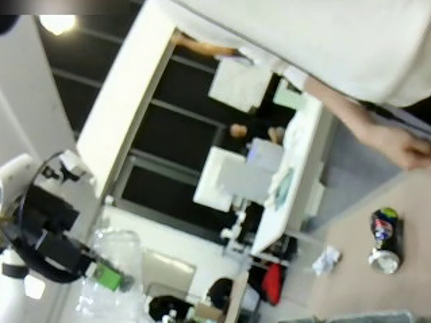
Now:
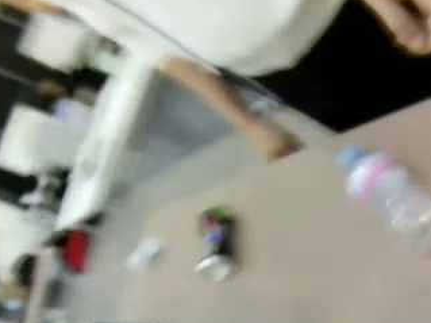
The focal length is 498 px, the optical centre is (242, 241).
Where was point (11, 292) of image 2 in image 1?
[207, 313]
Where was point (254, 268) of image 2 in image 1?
[416, 257]
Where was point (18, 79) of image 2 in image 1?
[208, 121]
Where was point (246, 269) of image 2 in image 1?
[409, 260]
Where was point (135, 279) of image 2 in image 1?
[317, 283]
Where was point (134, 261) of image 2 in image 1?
[316, 267]
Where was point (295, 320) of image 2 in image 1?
out of view
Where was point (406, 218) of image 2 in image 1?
out of view
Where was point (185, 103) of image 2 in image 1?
hidden
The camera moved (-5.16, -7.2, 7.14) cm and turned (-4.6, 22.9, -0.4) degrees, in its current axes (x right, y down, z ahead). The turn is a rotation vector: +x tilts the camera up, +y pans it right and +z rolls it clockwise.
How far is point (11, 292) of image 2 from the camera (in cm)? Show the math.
Match in image 1: (207, 313)
Lens distortion: too large to triangulate
Estimated depth ≈ 226.9 cm
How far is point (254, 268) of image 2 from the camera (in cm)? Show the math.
Match in image 1: (416, 257)
Lens distortion: too large to triangulate
Estimated depth ≈ 72.3 cm
